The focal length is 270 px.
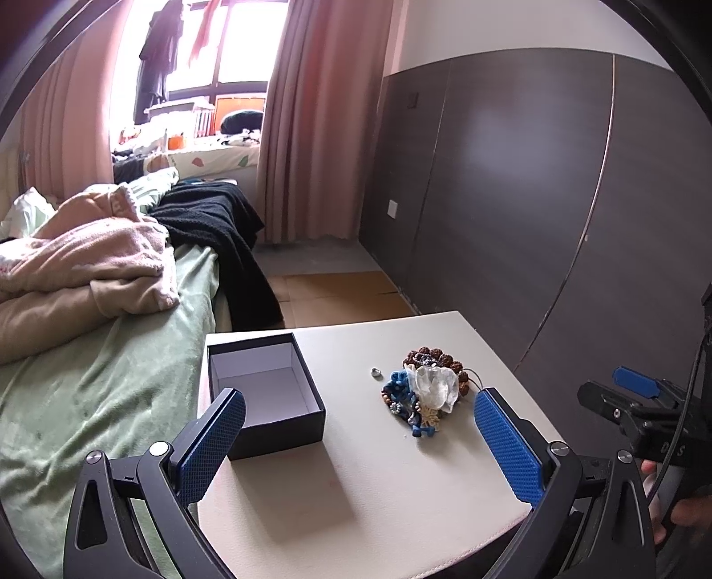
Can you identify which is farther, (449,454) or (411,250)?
(411,250)

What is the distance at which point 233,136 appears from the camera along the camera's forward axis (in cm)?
129.9

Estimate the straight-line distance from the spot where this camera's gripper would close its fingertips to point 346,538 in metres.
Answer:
0.170

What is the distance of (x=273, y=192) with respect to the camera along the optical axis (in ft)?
4.558

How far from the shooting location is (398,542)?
176 mm

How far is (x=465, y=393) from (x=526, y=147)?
72.0 cm

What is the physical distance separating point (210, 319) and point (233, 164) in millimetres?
1300

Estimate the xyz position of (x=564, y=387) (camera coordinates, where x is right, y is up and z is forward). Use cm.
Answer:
(54.7, -20.6, 55.1)

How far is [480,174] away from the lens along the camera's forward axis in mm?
773

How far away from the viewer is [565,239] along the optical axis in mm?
529

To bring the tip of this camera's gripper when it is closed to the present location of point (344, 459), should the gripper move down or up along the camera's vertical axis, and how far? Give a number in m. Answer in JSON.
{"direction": "down", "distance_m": 0.116}

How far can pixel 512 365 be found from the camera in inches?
28.95

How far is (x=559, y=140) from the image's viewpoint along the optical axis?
0.467 m

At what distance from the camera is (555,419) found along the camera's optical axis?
570 millimetres

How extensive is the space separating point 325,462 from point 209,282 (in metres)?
0.445

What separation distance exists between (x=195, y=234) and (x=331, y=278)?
0.877 m

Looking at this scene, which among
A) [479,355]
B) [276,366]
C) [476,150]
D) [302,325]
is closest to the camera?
[276,366]

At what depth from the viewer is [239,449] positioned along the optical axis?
0.211 meters

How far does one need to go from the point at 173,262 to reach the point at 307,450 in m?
0.500

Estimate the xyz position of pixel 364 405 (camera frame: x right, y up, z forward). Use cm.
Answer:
(0.8, -11.2, 30.9)

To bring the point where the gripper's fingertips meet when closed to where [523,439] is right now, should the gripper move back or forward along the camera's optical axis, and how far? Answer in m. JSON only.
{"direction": "back", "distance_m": 0.064}

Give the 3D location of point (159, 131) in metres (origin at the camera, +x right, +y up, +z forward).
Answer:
(-1.509, 1.357, 1.336)

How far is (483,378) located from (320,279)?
112.6 centimetres

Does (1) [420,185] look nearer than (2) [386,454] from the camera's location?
No

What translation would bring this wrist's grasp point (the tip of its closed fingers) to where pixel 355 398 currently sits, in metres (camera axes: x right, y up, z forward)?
(-0.002, -0.071, 0.185)

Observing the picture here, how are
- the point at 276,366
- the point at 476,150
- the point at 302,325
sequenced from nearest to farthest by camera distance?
the point at 276,366 → the point at 476,150 → the point at 302,325

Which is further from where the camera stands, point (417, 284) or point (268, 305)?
point (417, 284)
